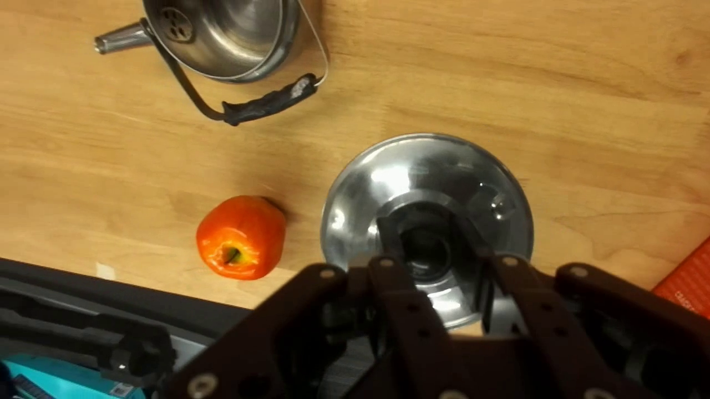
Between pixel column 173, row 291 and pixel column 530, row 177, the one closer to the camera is pixel column 530, row 177.
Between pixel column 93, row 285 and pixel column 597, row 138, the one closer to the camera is pixel column 597, row 138.
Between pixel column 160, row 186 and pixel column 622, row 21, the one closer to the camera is pixel column 622, row 21.
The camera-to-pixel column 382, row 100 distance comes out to 35.0 centimeters.
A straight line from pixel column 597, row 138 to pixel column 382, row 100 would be 17.8 centimeters long.
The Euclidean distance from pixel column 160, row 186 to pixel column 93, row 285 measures 77.6 centimeters.
